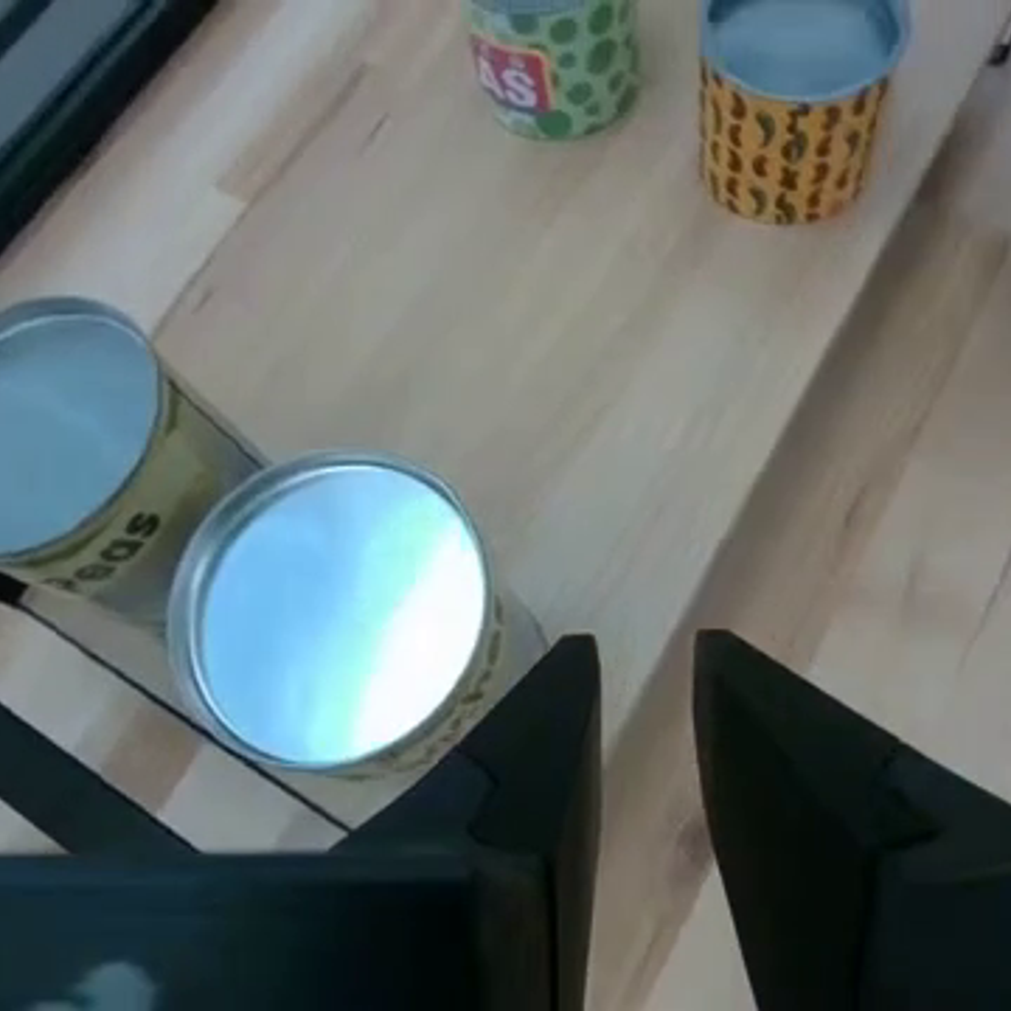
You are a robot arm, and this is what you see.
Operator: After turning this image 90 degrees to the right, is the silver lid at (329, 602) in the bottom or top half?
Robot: top
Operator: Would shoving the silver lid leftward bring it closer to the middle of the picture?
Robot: no
